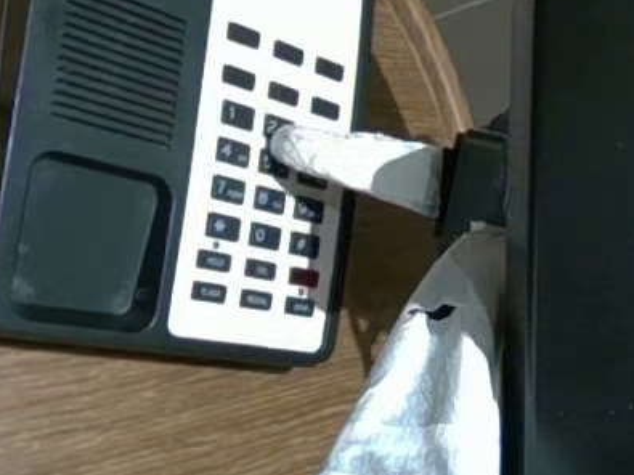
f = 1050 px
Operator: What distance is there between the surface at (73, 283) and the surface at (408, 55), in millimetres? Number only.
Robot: 244
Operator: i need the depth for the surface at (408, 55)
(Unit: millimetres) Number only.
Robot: 588
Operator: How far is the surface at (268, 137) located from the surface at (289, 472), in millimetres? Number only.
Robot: 157
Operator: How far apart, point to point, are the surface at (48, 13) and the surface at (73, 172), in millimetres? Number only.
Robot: 58
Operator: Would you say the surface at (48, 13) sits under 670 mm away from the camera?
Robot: yes
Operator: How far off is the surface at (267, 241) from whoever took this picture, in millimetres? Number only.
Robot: 465
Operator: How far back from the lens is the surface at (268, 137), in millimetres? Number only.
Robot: 467
